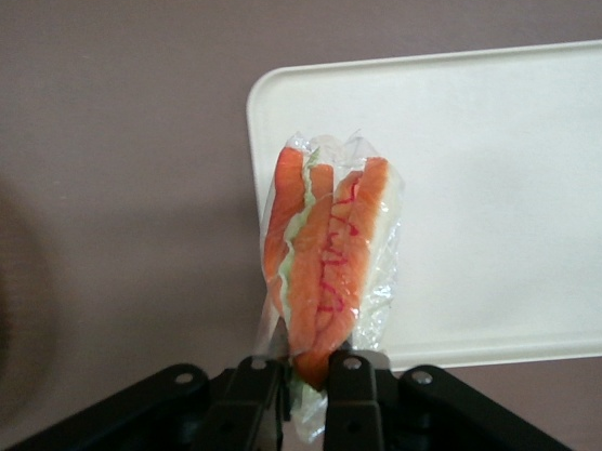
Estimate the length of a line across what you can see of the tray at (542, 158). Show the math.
Physical size: about 27.1 cm
Opposite edges: (468, 52), (494, 363)
Size in the image = sqrt((494 - 468)^2 + (363 - 52)^2) = 312 px
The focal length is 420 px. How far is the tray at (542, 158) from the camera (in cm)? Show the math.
Distance = focal length * physical size / size in the image = 420 * 27.1 / 312 = 36.5 cm
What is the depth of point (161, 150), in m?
0.36
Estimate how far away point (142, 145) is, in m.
0.36
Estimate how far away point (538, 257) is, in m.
0.36
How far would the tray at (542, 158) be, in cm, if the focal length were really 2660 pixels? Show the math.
Distance = focal length * physical size / size in the image = 2660 * 27.1 / 312 = 231.0 cm
